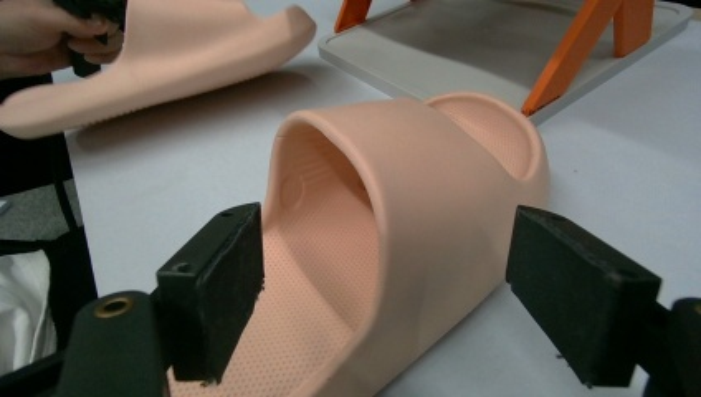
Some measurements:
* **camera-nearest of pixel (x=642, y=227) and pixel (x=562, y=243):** pixel (x=562, y=243)
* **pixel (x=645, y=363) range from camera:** 2.6 inches
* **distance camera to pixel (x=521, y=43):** 12.4 inches
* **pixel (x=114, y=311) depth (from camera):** 2.4 inches
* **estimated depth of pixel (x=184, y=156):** 11.2 inches
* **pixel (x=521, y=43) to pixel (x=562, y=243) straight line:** 11.6 inches
